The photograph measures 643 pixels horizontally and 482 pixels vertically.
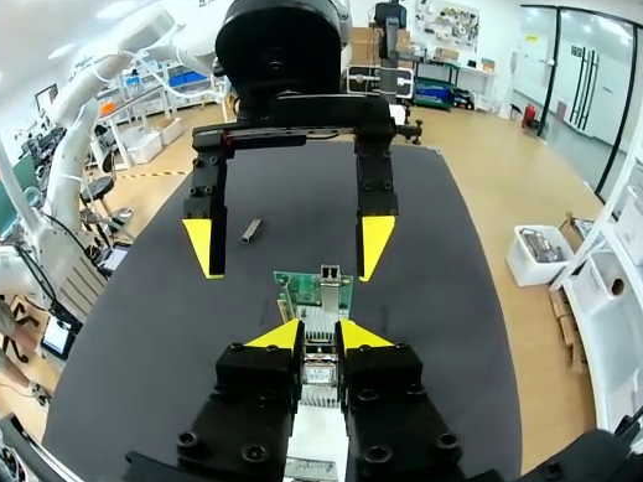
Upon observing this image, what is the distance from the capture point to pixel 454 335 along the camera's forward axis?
0.30 metres

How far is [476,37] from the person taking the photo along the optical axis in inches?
101.75

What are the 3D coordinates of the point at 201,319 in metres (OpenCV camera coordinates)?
(-0.174, 0.114, 0.341)

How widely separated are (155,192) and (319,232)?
219.7 cm

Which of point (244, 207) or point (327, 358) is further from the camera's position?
point (244, 207)

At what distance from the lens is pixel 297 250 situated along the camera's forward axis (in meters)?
0.43

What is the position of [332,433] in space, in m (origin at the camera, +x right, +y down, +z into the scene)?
(0.010, 0.206, 0.225)

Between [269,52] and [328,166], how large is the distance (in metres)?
0.51

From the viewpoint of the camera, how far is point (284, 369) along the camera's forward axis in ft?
0.24

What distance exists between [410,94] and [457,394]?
11.973 ft

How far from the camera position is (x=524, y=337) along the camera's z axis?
0.94 m

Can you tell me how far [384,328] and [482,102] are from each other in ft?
14.97

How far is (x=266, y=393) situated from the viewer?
0.07 m

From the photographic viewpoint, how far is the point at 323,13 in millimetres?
87

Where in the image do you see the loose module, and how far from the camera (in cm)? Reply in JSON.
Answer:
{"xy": [249, 229], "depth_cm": 45.4}

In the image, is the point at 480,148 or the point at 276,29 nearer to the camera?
the point at 276,29

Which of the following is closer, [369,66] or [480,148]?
[480,148]

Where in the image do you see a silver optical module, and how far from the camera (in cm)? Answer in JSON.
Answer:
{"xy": [319, 372], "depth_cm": 10.4}

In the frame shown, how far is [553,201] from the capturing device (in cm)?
165.3
